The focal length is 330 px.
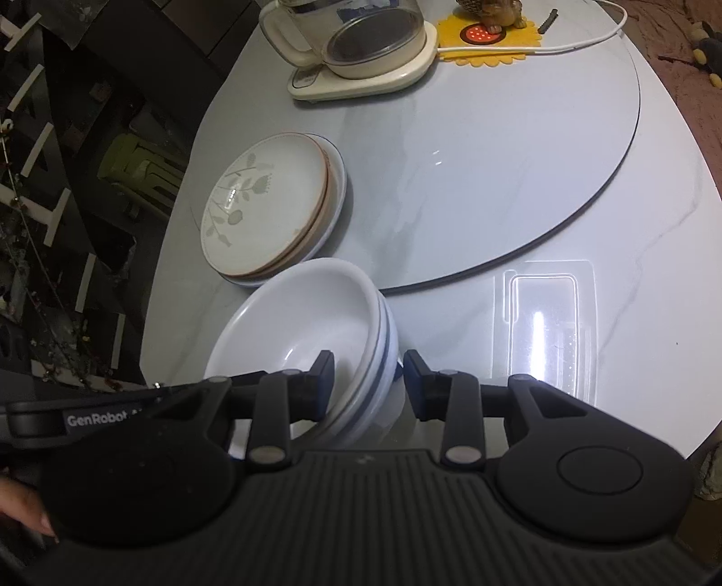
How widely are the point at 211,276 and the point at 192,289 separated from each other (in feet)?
0.16

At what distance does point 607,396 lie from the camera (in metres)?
0.23

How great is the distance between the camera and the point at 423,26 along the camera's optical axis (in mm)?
345

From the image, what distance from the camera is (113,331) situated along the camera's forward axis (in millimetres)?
1157

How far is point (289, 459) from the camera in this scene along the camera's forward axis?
0.05 meters

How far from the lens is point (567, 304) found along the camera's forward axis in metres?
0.27

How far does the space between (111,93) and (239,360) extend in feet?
8.48

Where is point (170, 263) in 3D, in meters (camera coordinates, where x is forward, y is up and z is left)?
(0.527, 0.024, 0.347)

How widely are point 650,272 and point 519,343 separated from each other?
159mm

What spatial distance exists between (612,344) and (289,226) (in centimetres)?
35.5

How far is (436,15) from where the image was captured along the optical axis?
0.44m

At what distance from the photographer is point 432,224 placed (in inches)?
12.89

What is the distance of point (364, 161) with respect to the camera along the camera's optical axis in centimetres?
38.6

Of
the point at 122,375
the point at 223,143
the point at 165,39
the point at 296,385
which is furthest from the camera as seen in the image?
the point at 122,375

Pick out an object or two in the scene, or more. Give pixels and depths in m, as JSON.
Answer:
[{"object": "turntable", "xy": [496, 157], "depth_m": 0.321}]

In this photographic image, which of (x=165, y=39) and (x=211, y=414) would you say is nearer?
(x=211, y=414)

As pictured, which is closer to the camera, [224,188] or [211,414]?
[211,414]

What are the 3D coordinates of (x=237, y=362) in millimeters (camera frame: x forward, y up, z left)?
(172, -48, 71)
